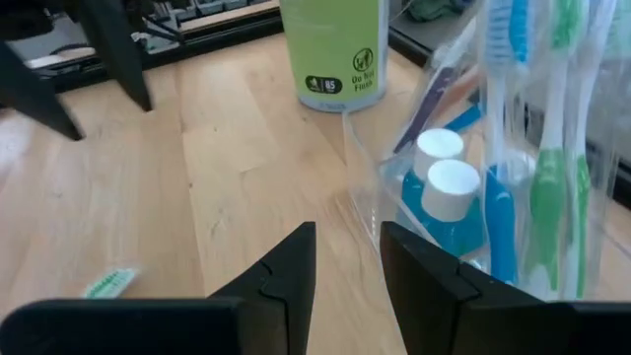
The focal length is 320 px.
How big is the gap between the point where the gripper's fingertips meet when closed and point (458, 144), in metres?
0.084

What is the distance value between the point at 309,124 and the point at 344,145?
0.054 metres

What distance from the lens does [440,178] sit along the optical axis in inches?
5.59

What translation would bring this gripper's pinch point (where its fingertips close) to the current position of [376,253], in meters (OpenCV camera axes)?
(0.032, 0.035, 0.118)

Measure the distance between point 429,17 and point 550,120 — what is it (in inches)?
113.71

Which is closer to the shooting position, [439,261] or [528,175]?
[439,261]

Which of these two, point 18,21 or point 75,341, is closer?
point 75,341

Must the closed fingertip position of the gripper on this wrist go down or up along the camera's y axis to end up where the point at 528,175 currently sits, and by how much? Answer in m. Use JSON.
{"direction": "up", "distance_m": 0.020}

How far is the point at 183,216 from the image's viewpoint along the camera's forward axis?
273mm

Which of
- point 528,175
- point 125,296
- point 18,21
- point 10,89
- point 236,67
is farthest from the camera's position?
point 236,67

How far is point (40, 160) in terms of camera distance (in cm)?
35.8

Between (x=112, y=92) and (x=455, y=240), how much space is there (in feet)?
1.640

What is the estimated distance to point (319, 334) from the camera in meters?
0.193

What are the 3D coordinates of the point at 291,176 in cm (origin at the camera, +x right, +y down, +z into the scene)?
(-2.3, -0.3, 29.2)

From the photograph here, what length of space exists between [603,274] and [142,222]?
0.339 m

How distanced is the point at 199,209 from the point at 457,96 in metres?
0.219

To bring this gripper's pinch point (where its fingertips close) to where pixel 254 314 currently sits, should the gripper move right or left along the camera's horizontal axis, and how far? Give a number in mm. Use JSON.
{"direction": "left", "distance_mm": 18}

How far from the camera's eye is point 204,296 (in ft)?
0.720

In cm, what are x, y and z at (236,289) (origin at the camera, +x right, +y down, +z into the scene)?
(-1.6, 2.1, 6.1)

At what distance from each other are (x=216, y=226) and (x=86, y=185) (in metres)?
0.163

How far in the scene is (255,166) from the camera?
0.307m

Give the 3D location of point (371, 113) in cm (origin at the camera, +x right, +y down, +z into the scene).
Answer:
(5.8, -7.1, 34.4)

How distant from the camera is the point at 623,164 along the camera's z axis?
0.233 m

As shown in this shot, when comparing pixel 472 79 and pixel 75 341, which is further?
pixel 472 79

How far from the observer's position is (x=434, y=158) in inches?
6.05

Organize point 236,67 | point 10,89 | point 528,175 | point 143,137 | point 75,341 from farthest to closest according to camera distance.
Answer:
point 236,67 → point 143,137 → point 528,175 → point 10,89 → point 75,341

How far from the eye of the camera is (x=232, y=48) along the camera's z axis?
0.515 meters
